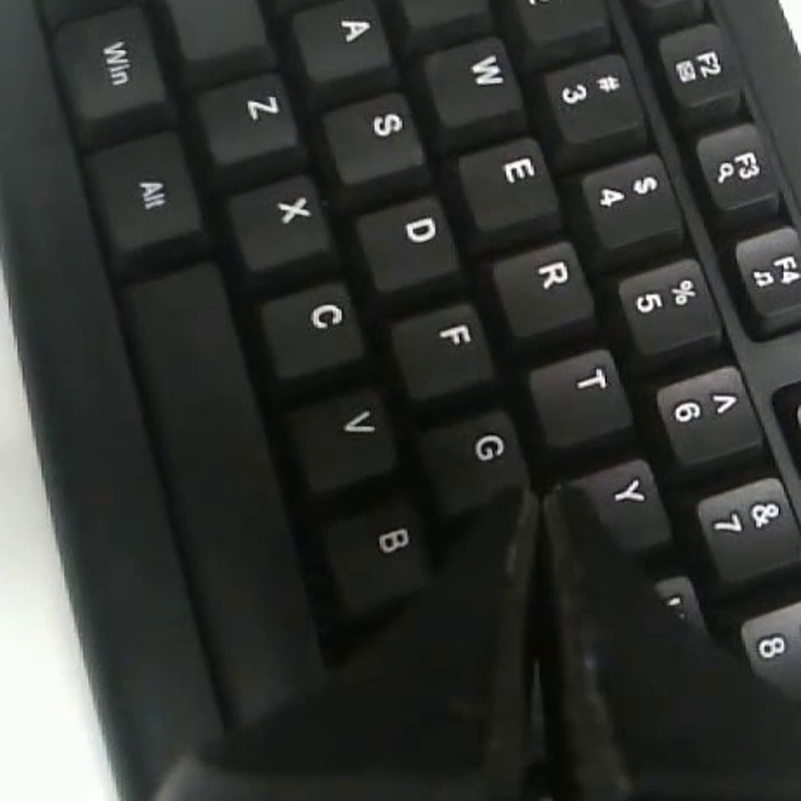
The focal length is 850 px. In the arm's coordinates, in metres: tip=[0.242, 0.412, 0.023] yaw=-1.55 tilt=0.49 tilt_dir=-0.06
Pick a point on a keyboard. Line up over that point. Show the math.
Keyboard: pixel (375, 253)
Going straight down, the gripper lands at: (533, 584)
Offset right in the image: about -0.027 m
Offset up in the image: about 0.053 m
Image right, in the arm's axes = (cos(yaw), sin(yaw)) = (cos(-1.55), sin(-1.55)) = (0.021, -1.000)
Image up, in the arm's axes = (-sin(yaw), cos(yaw)) = (1.000, 0.021)
Move = offset right * image right + offset up * image up = -0.027 * (0.021, -1.000) + 0.053 * (1.000, 0.021) = (0.052, 0.028) m
New position = tip + move = (0.242, 0.412) + (0.052, 0.028) = (0.294, 0.440) m
Distance to move = sqrt(0.052^2 + 0.028^2) = 0.059 m
Lined up before the move (within 0.02 m)? 0.059 >= 0.02, so no
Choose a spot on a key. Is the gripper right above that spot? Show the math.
Key: pixel (794, 644)
Going straight down, the gripper lands at: (533, 584)
Offset right in the image: about 0.040 m
Offset up in the image: about -0.008 m
Image right, in the arm's axes = (cos(yaw), sin(yaw)) = (cos(-1.55), sin(-1.55)) = (0.021, -1.000)
Image up, in the arm's axes = (-sin(yaw), cos(yaw)) = (1.000, 0.021)
Move = offset right * image right + offset up * image up = 0.040 * (0.021, -1.000) + (-0.008) * (1.000, 0.021) = (-0.007, -0.040) m
New position = tip + move = (0.242, 0.412) + (-0.007, -0.040) = (0.235, 0.372) m
Distance to move = sqrt((-0.007)^2 + (-0.040)^2) = 0.041 m
Lined up (within 0.02 m)? 0.041 >= 0.02, so no
